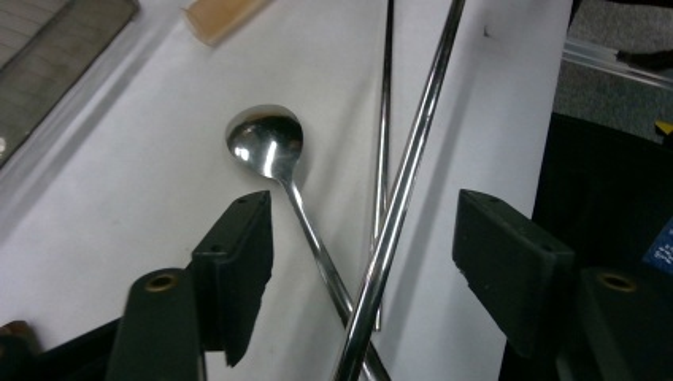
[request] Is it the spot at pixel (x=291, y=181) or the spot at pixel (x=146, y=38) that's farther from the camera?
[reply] the spot at pixel (x=146, y=38)
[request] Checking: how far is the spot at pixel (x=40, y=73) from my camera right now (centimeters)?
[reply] about 16.4 cm
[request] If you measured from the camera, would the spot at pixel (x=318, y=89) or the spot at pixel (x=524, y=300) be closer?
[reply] the spot at pixel (x=524, y=300)
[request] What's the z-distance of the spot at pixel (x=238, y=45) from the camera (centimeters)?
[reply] about 19.9 cm
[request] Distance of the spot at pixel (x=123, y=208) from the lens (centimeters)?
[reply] about 16.0 cm
